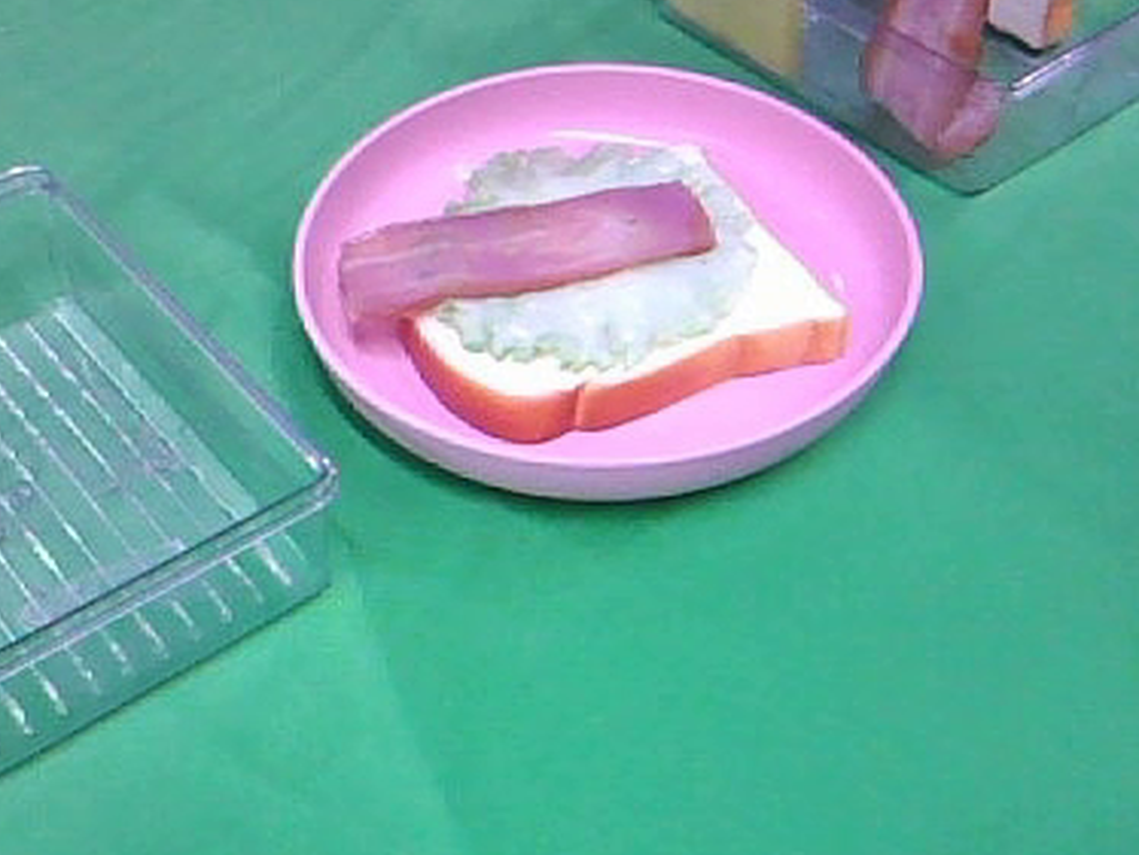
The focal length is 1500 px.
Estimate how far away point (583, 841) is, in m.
0.405
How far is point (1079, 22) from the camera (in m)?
0.626
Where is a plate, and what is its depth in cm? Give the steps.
Pixel: (823, 196)
Edges: (293, 282), (921, 282)
Size in pixels = 921 - 293 = 628 px
Actual size ~ 20.8 cm
Distance = focal length * actual size / size in pixels = 1500 * 20.8 / 628 = 49.7 cm
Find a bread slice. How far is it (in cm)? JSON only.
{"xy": [781, 324], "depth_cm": 49.5}
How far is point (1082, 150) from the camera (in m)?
0.587
